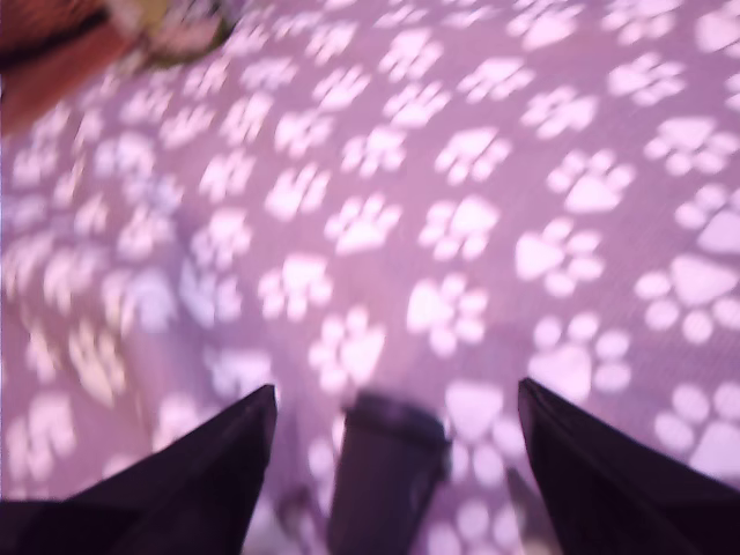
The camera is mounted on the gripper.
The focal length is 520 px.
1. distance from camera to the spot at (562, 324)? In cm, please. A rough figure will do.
Around 18 cm
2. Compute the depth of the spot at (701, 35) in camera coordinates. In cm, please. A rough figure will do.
Around 25 cm
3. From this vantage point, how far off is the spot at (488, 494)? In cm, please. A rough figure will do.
Around 16 cm
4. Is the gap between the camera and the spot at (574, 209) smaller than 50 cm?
Yes
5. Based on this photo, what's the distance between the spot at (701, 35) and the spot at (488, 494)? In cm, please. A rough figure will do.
Around 23 cm
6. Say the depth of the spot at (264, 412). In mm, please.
Around 123 mm
